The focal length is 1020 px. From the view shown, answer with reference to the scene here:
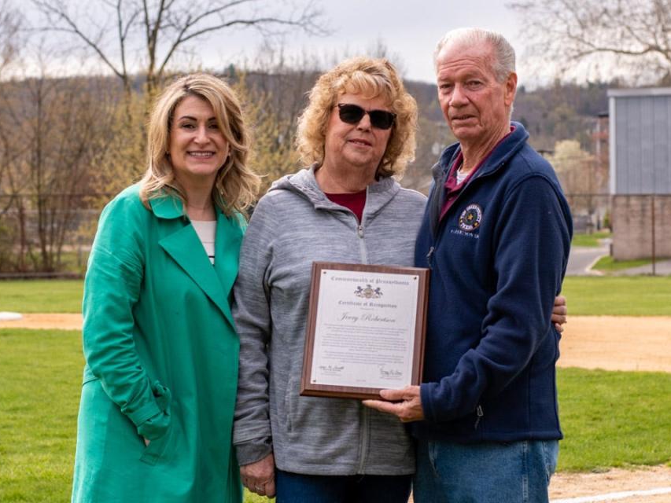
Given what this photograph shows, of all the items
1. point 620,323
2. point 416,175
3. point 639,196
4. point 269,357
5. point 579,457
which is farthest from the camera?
point 416,175

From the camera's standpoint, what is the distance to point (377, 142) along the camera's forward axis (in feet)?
11.6

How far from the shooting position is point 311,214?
351 centimetres

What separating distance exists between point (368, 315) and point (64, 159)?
122 ft

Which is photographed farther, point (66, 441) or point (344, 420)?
point (66, 441)

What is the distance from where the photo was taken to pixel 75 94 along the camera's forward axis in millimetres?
41205

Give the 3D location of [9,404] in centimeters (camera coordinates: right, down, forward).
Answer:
(-324, 152, 1009)

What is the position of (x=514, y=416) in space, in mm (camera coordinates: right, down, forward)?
(551, 509, 3145)

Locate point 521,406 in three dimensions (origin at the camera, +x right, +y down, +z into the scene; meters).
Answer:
(0.57, 0.48, 3.15)

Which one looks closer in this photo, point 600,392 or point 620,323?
point 600,392

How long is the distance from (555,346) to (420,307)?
0.45m

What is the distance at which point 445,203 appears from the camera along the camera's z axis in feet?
10.9

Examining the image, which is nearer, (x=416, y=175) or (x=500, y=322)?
(x=500, y=322)

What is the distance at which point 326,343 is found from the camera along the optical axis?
3307 mm

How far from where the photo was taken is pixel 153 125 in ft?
12.2

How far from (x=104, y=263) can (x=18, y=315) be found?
16611mm

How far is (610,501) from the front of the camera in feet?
20.8

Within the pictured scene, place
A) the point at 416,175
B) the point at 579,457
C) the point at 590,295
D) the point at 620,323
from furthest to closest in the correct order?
the point at 416,175 → the point at 590,295 → the point at 620,323 → the point at 579,457

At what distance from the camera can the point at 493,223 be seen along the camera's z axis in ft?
10.1

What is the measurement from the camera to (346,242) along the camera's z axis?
3.47 metres

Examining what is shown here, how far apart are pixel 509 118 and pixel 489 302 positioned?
660 millimetres

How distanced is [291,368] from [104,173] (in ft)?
110

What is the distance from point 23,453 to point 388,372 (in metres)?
5.50
